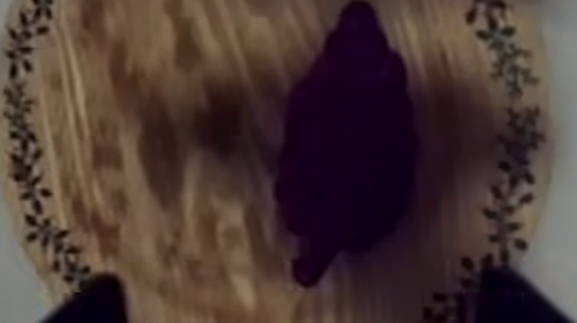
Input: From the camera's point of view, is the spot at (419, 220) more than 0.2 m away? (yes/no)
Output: yes
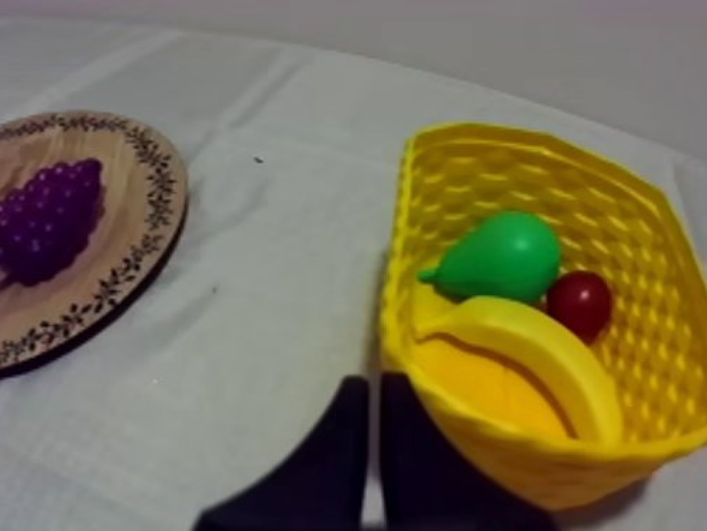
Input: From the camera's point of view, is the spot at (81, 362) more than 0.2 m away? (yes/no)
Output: yes
